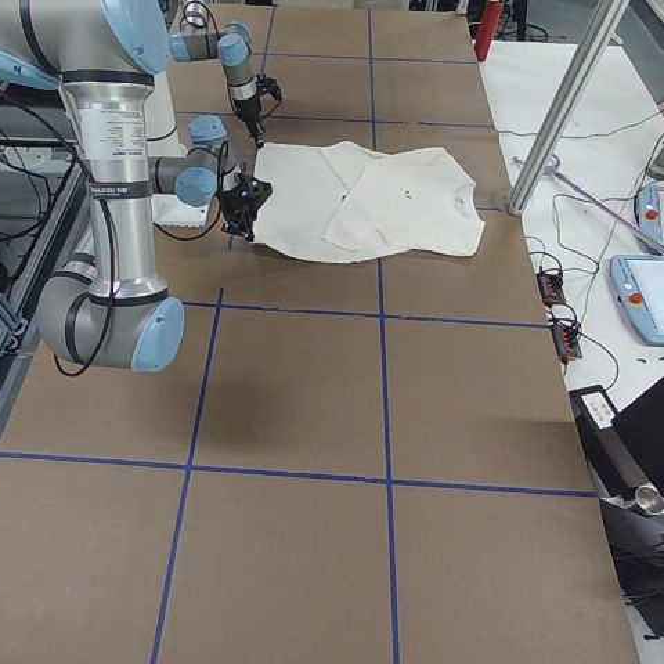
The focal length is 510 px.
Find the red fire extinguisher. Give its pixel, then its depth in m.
(484, 40), 2.067 m
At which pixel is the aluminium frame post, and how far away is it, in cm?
(603, 25), 102.4 cm
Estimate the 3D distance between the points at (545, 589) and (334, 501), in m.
0.394
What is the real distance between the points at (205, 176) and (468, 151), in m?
0.996
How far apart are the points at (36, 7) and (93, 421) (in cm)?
75.8
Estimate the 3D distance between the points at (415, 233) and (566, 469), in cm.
68.0
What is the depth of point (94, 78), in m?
0.625
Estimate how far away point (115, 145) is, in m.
0.671
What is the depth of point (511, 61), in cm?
213.1
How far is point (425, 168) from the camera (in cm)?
155.5
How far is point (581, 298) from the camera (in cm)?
139.2
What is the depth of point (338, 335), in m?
1.206
